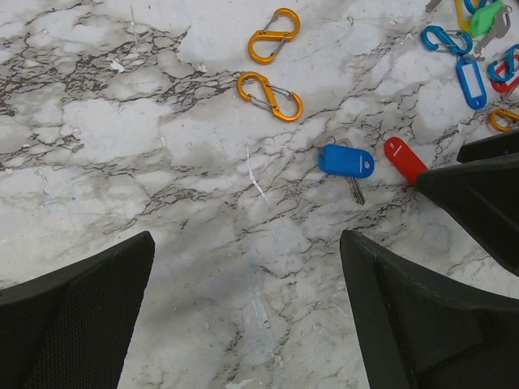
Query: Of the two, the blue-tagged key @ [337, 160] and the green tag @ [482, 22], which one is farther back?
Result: the green tag
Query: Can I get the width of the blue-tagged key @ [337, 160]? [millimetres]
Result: 22 millimetres
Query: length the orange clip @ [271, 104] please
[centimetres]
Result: 5 centimetres
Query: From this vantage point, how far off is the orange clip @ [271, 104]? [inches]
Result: 9 inches
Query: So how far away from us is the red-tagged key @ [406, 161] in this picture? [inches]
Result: 10 inches
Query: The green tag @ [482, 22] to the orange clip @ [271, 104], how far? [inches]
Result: 9 inches
